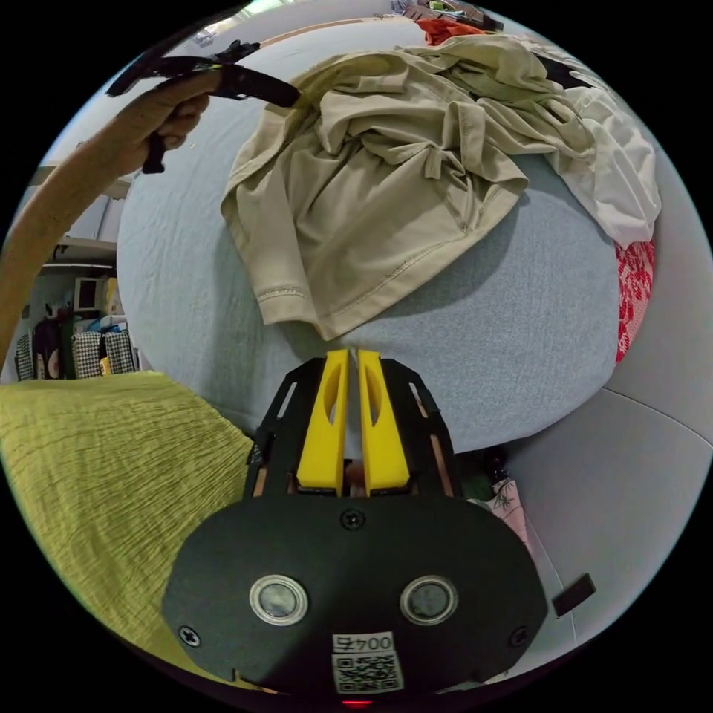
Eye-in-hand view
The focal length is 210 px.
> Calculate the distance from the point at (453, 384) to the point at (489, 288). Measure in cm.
11.4
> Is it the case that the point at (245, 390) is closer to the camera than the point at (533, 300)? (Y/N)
N
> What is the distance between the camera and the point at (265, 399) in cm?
25.2
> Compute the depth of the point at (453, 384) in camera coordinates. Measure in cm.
21.3
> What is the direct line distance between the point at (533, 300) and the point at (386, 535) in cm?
26.8
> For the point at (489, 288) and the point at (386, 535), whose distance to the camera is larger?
point at (489, 288)
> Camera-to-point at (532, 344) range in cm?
19.0
